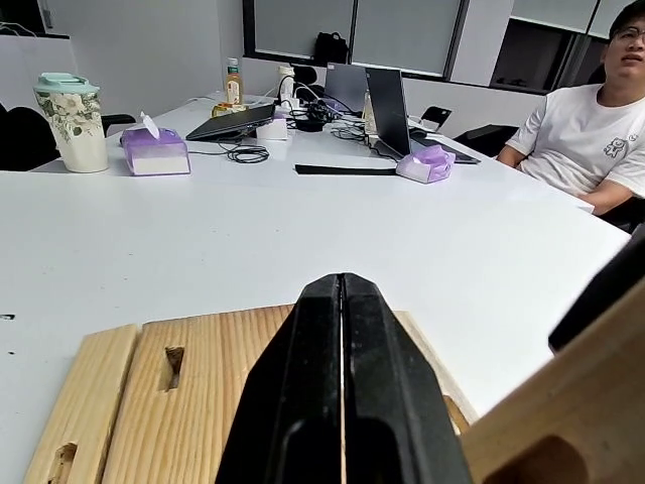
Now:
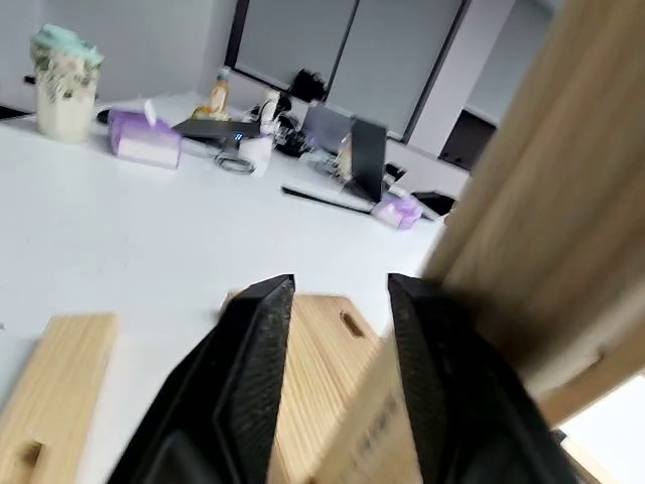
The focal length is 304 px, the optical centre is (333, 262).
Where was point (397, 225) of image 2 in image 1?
[427, 178]
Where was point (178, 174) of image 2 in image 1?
[193, 179]
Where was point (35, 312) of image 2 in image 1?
[44, 338]
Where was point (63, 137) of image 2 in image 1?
[87, 169]
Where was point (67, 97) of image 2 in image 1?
[77, 132]
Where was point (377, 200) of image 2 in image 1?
[405, 155]
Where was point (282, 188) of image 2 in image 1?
[297, 166]
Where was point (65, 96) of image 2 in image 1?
[75, 132]
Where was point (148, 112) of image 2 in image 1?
[150, 126]
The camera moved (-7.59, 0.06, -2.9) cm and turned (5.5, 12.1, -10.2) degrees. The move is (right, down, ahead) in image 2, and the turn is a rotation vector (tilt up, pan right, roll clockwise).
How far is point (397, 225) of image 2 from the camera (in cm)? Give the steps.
Match in image 1: (427, 178)
Lens distortion: small
With the camera's turn undone = (427, 178) rotated by (-5.5, -12.1, 10.2) degrees = (369, 223)
Disparity in x = 369 - 397 = -28 px
Pixels from centre = 369 - 333 = 36 px
Depth = (focal length · move right - pixels from centre · move ahead) / disparity = (304 · (-7.59) - 36 · (-2.9)) / (-28) = (-2307.36 - (-104.4)) / (-28) = -2202.96 / (-28) = 78.7 cm
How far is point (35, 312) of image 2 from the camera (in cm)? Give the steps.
Match in image 1: (44, 338)
Lens distortion: small
With the camera's turn undone = (44, 338) rotated by (-5.5, -12.1, 10.2) degrees = (-139, 320)
Disparity in x = -139 - 35 = -174 px
Pixels from centre = -139 - 333 = -472 px
Depth = (focal length · move right - pixels from centre · move ahead) / disparity = (304 · (-7.59) - (-472) · (-2.9)) / (-174) = (-2307.36 - 1368.8) / (-174) = -3676.16 / (-174) = 21.1 cm
